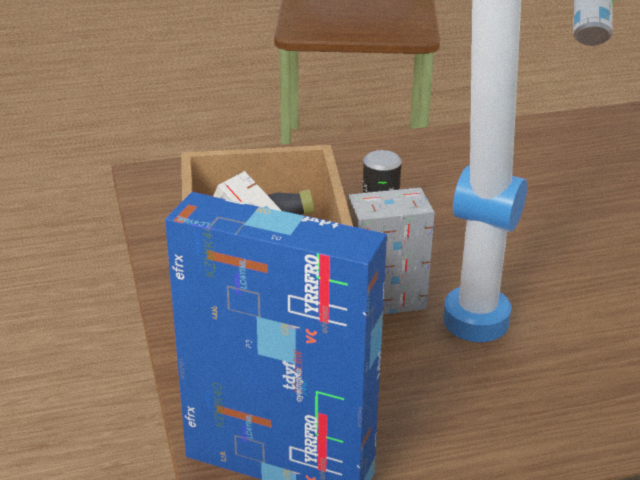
[request] How far from the camera would you say pixel x=247, y=468 is? Reply in plain English.
[reply] The camera sees pixel x=247, y=468 at a depth of 1.12 m.
[request] How far does the box at x=276, y=339 lie from the point of view of this shot? Reply in plain English.
[reply] In camera coordinates, the box at x=276, y=339 has a depth of 1.00 m.
[request] Between the box at x=276, y=339 and pixel x=405, y=182, how far is it? Reply in plain English.
[reply] In the real scene, pixel x=405, y=182 and the box at x=276, y=339 are separated by 0.70 m, point to point.
[request] Which lies at a shorter distance from the camera: pixel x=308, y=163 or pixel x=127, y=412? Reply in plain English.
[reply] Weighing pixel x=308, y=163 against pixel x=127, y=412 for camera distance, the nearer is pixel x=308, y=163.
[request] What's the distance to pixel x=405, y=182 from the camera position? Reply in plain English.
[reply] The camera is separated from pixel x=405, y=182 by 1.65 m.
[request] In this photo, does pixel x=492, y=311 lie less than 1 m from the point the shot was taken from?
[reply] nope
[request] Report the point-to-point distance between pixel x=247, y=468 and pixel x=633, y=91. Reply in plain English.
[reply] The Euclidean distance from pixel x=247, y=468 to pixel x=633, y=91 measures 2.79 m.
